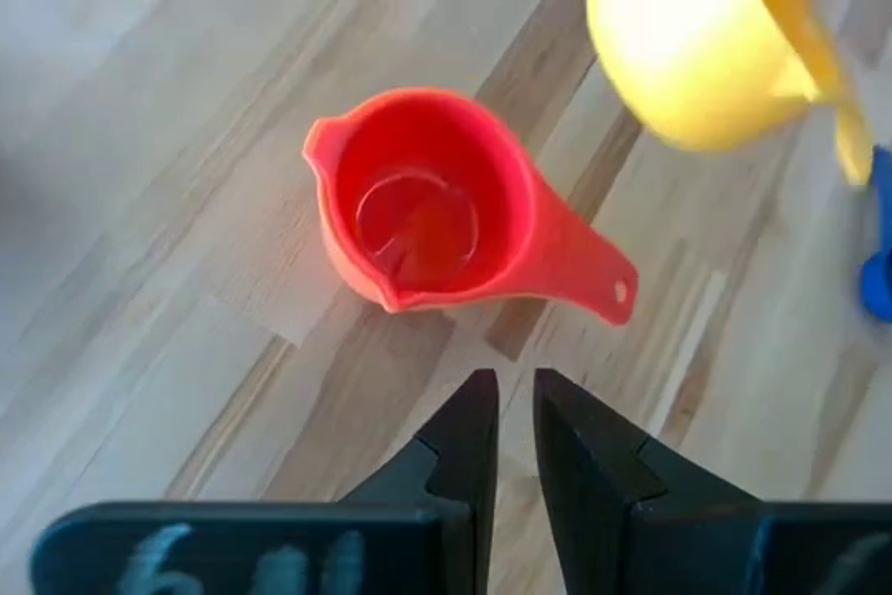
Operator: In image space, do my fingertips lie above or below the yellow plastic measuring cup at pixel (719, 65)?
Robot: below
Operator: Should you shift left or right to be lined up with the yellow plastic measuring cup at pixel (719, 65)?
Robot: right
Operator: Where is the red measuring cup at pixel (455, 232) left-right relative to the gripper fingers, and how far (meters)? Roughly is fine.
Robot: left: 0.02m
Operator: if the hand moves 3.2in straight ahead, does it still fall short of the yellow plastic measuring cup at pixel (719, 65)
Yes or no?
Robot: no
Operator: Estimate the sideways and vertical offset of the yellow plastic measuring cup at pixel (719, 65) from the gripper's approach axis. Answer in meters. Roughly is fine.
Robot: right: 0.05m, up: 0.06m
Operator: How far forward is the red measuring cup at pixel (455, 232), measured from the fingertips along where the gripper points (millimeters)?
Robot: 148mm
